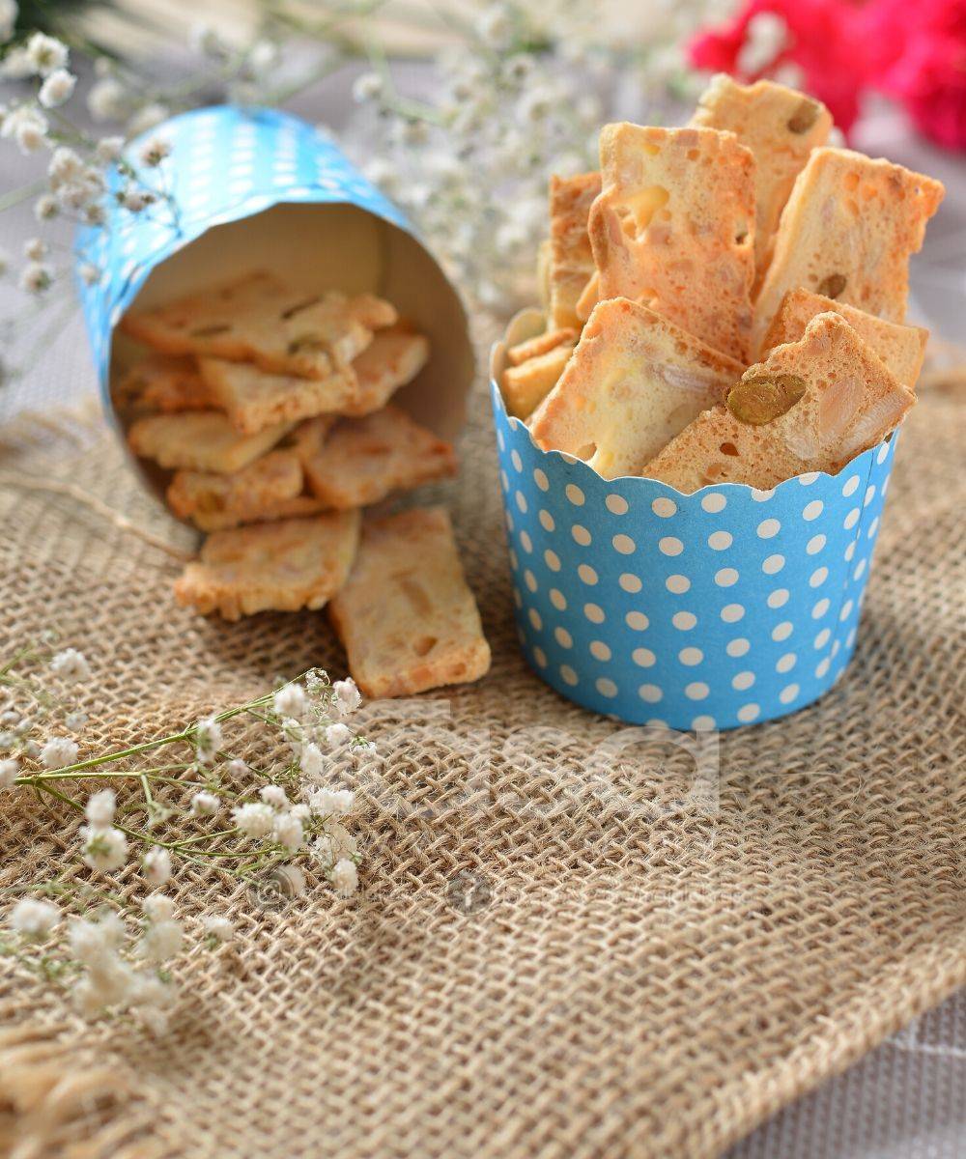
How far is the blue polka dot paper cup at x=686, y=581 from where the picture was taken? Answer in cm.
Answer:
29.8 centimeters
depth of the spot at x=656, y=930
Answer in cm.
Answer:
27.7 centimeters
Range to the spot at x=670, y=559? Answer in cm.
Answer:
29.6 centimeters
For this photo, is the spot at x=388, y=788 or the spot at x=505, y=629 closer to the camera?
Answer:
The spot at x=388, y=788
Measure how far the blue polka dot paper cup at x=686, y=581 and the spot at x=388, y=788 are from each other. Answer in cm.
Answer:
5.6 centimeters
